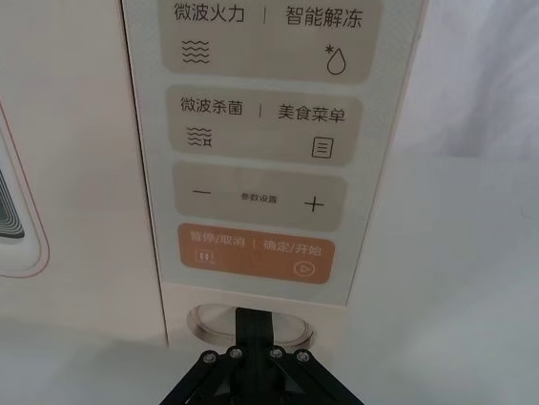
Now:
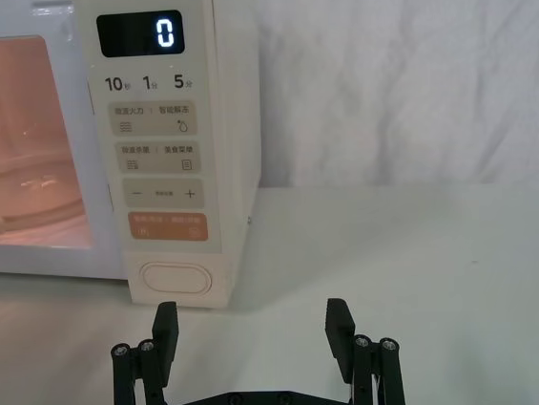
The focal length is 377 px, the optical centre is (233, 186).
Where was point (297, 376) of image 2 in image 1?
out of view
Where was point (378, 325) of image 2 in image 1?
out of view
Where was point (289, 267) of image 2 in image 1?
[394, 287]
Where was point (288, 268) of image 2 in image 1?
[393, 289]
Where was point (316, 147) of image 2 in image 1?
hidden
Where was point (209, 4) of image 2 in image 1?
out of view
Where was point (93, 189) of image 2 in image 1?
[113, 176]
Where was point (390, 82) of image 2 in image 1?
[517, 12]
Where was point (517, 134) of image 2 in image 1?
out of view
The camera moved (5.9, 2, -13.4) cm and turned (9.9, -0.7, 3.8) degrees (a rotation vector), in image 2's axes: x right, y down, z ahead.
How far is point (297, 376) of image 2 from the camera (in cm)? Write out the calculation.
Same point in image 1: out of view, so can't triangulate
Estimated depth ≈ 25.1 cm
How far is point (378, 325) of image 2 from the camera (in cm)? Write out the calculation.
Same point in image 1: out of view, so can't triangulate
Estimated depth ≈ 28.9 cm
